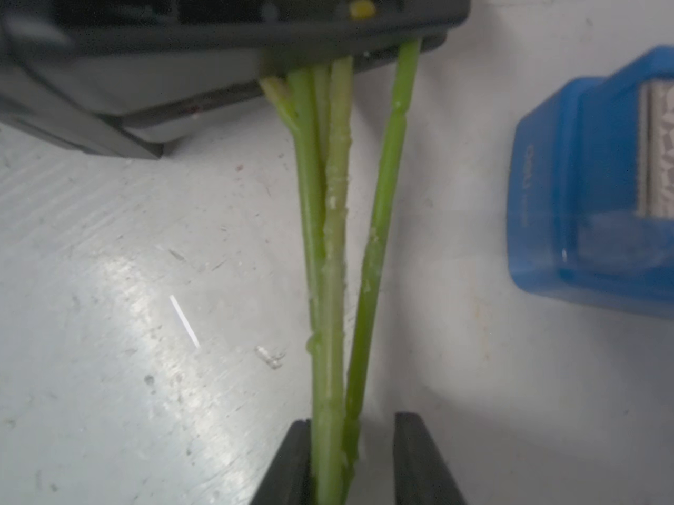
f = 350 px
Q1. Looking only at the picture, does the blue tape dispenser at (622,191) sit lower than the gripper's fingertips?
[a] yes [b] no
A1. b

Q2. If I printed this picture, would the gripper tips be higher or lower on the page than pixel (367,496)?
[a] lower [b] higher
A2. b

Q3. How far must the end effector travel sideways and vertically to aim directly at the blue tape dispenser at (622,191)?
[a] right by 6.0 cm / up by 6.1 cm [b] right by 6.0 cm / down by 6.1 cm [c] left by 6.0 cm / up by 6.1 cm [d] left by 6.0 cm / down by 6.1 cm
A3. a

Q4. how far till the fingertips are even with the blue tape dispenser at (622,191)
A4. 0.9 cm

